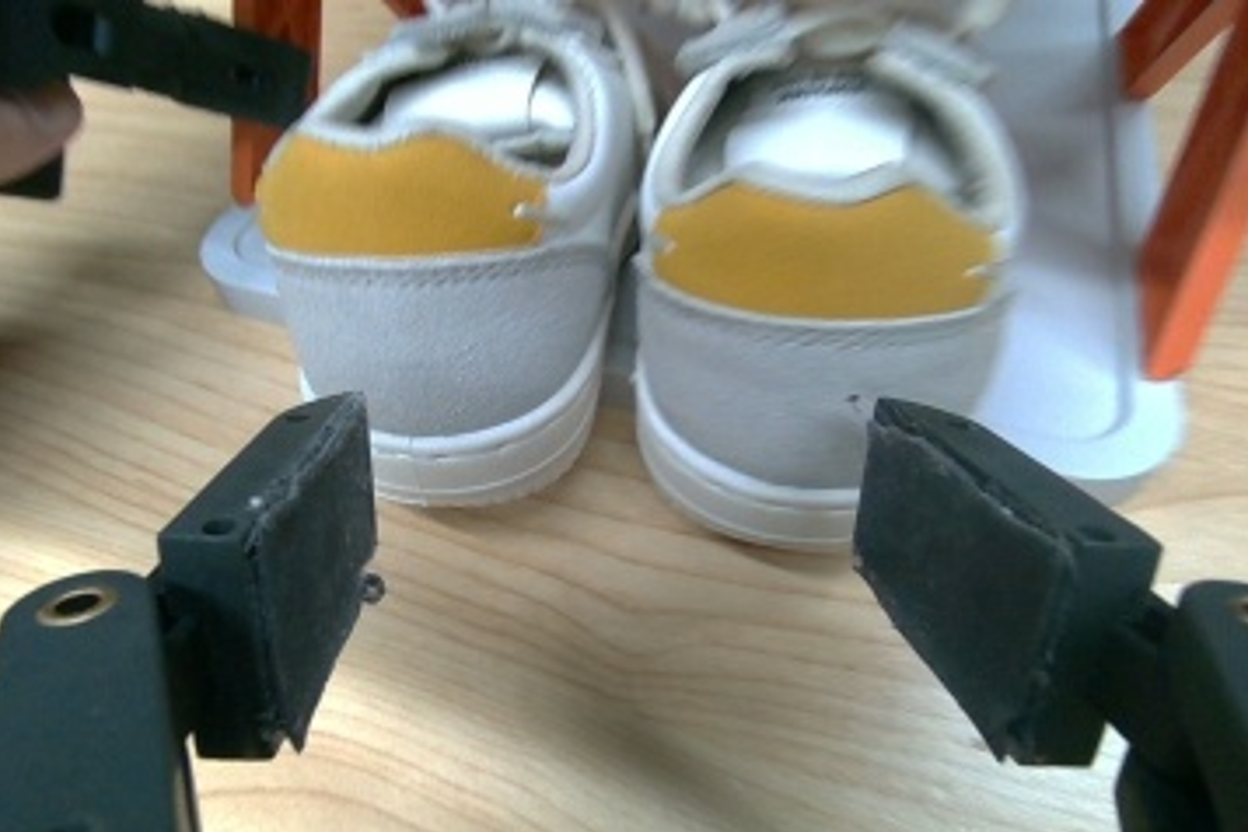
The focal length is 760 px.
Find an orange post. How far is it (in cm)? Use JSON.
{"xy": [1221, 176], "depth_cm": 14.3}
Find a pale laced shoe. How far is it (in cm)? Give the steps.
Pixel: (830, 211)
Edges: (641, 276), (1001, 276)
Span in pixels = 1001 - 641 = 360 px
True span ≈ 5.4 cm
Depth = focal length × true span / span in pixels = 760 × 5.4 / 360 = 11.4 cm
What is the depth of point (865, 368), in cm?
11.8
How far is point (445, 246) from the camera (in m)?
0.119
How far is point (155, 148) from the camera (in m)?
0.268
